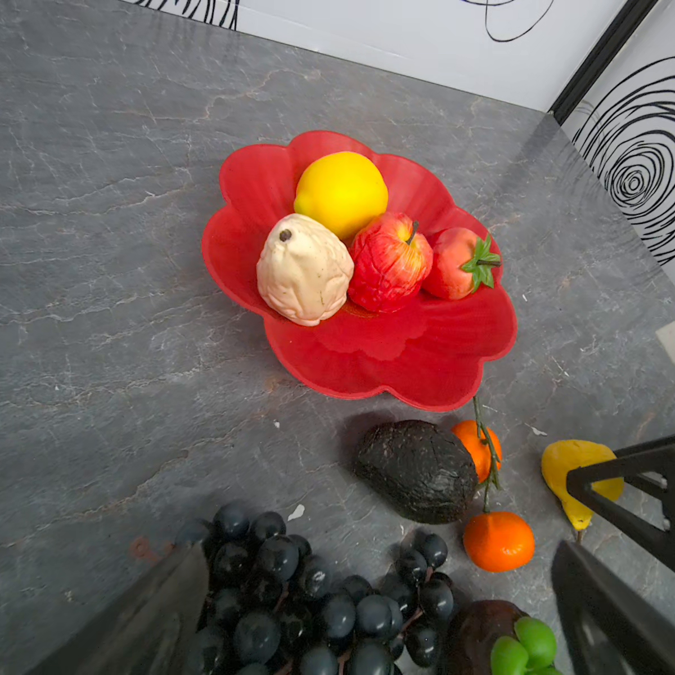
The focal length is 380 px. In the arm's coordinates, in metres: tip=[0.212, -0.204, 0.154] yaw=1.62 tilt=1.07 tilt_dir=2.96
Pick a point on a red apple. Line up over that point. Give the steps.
Red apple: at (390, 249)
Spot straight below the gripper: (292, 578)
Error right in the picture ≈ 0.046 m
Error up in the picture ≈ 0.194 m
Picture right, in the arm's axes = (cos(yaw), sin(yaw)) = (cos(1.62), sin(1.62)) = (-0.049, 0.999)
Picture up, in the arm's axes = (-sin(yaw), cos(yaw)) = (-0.999, -0.049)
Move = error right * picture right + error up * picture up = 0.046 * (-0.049, 0.999) + 0.194 * (-0.999, -0.049) = (-0.196, 0.036) m
Target = tip + move = (0.212, -0.204) + (-0.196, 0.036) = (0.016, -0.168) m
Distance to move = sqrt((-0.196)^2 + 0.036^2) = 0.199 m
Already lined up (within 0.02 m)? 0.199 >= 0.02, so no
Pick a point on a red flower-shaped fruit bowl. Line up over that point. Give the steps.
Red flower-shaped fruit bowl: at (415, 352)
Spot straight below the gripper: (292, 578)
Error right in the picture ≈ 0.097 m
Error up in the picture ≈ 0.156 m
Picture right, in the arm's axes = (cos(yaw), sin(yaw)) = (cos(1.62), sin(1.62)) = (-0.049, 0.999)
Picture up, in the arm's axes = (-sin(yaw), cos(yaw)) = (-0.999, -0.049)
Move = error right * picture right + error up * picture up = 0.097 * (-0.049, 0.999) + 0.156 * (-0.999, -0.049) = (-0.161, 0.089) m
Target = tip + move = (0.212, -0.204) + (-0.161, 0.089) = (0.051, -0.115) m
Distance to move = sqrt((-0.161)^2 + 0.089^2) = 0.184 m
Already lined up (within 0.02 m)? 0.184 >= 0.02, so no
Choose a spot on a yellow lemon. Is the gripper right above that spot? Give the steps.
Yellow lemon: at (341, 198)
Spot straight below the gripper: (292, 578)
Error right in the picture ≈ 0.009 m
Error up in the picture ≈ 0.238 m
Picture right, in the arm's axes = (cos(yaw), sin(yaw)) = (cos(1.62), sin(1.62)) = (-0.049, 0.999)
Picture up, in the arm's axes = (-sin(yaw), cos(yaw)) = (-0.999, -0.049)
Move = error right * picture right + error up * picture up = 0.009 * (-0.049, 0.999) + 0.238 * (-0.999, -0.049) = (-0.238, -0.003) m
Target = tip + move = (0.212, -0.204) + (-0.238, -0.003) = (-0.026, -0.207) m
Distance to move = sqrt((-0.238)^2 + (-0.003)^2) = 0.238 m
Lined up (within 0.02 m)? 0.238 >= 0.02, so no
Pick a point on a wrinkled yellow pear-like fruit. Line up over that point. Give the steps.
Wrinkled yellow pear-like fruit: at (303, 265)
Spot straight below the gripper: (292, 578)
Error right in the picture ≈ -0.015 m, ignoring height (the point only appears right of the landing spot because of the viewpoint)
Error up in the picture ≈ 0.154 m
Picture right, in the arm's axes = (cos(yaw), sin(yaw)) = (cos(1.62), sin(1.62)) = (-0.049, 0.999)
Picture up, in the arm's axes = (-sin(yaw), cos(yaw)) = (-0.999, -0.049)
Move = error right * picture right + error up * picture up = -0.015 * (-0.049, 0.999) + 0.154 * (-0.999, -0.049) = (-0.153, -0.023) m
Target = tip + move = (0.212, -0.204) + (-0.153, -0.023) = (0.059, -0.227) m
Distance to move = sqrt((-0.153)^2 + (-0.023)^2) = 0.155 m
Already lined up (within 0.02 m)? 0.155 >= 0.02, so no
